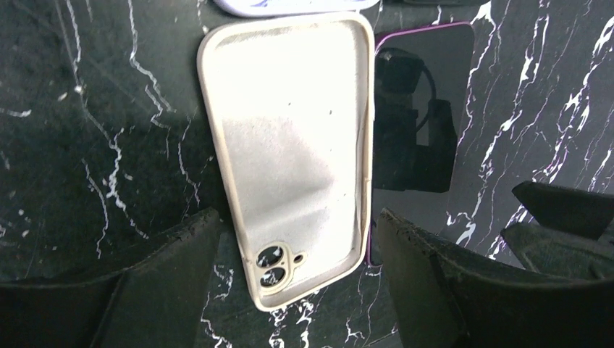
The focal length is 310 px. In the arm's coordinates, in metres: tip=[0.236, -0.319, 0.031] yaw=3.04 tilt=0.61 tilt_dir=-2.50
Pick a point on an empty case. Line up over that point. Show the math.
Empty case: at (289, 159)
Going straight down, the gripper lands at: (282, 198)
Gap right in the image ≈ 0.004 m
Gap up in the image ≈ 0.022 m
Image right, in the arm's axes = (cos(yaw), sin(yaw)) = (cos(3.04), sin(3.04)) = (-0.995, 0.101)
Image up, in the arm's axes = (-sin(yaw), cos(yaw)) = (-0.101, -0.995)
Move = gap right * image right + gap up * image up = 0.004 * (-0.995, 0.101) + 0.022 * (-0.101, -0.995) = (-0.006, -0.021) m
New position = tip + move = (0.236, -0.319) + (-0.006, -0.021) = (0.230, -0.340) m
Length of the move = sqrt((-0.006)^2 + (-0.021)^2) = 0.022 m
Lined up already (within 0.02 m)? 0.022 >= 0.02, so no
